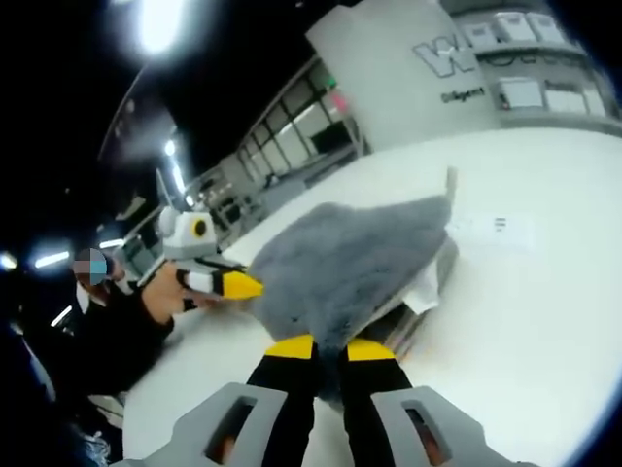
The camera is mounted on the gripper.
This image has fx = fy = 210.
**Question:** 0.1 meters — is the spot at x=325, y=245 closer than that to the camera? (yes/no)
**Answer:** no

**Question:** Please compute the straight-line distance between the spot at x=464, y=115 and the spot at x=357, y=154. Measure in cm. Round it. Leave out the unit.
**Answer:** 144

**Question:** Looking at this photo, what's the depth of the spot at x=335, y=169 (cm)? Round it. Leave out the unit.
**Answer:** 233

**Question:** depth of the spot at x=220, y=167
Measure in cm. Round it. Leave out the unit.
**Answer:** 494

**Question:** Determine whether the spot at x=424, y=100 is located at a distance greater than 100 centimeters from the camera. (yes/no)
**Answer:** yes

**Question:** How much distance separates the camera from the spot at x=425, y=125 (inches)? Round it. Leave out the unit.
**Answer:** 73

